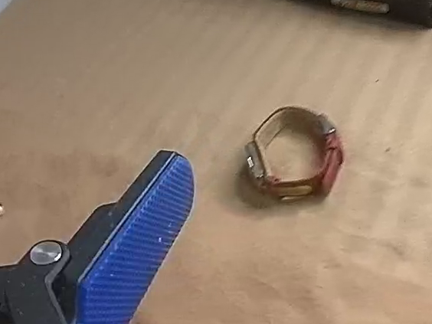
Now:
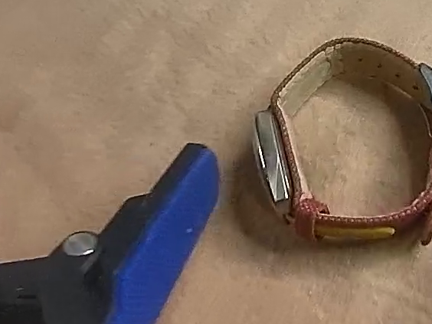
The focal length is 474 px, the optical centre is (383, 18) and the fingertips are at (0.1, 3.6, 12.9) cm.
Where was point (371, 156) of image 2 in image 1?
[303, 160]
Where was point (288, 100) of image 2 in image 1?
[261, 138]
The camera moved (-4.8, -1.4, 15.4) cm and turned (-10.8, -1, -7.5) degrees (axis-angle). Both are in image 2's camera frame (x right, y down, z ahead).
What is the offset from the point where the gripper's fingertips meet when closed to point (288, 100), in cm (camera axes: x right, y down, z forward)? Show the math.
Match in image 1: (261, 138)
Lens distortion: too large to triangulate
Depth by eye ≈ 13.5 cm
Right of the camera = (x - centre x) · depth / focal length = (288 - 383) · 13.5 / 474 = -2.7 cm
Down from the camera = (y - centre y) · depth / focal length = (100 - 18) · 13.5 / 474 = 2.3 cm
From the fingertips = (right, down, depth) - fingertips = (-2.7, 2.3, 13.5) - (0.1, 3.6, 12.9) = (-2.8, -1.3, 0.6) cm
Is that point where the fingertips would close? maybe
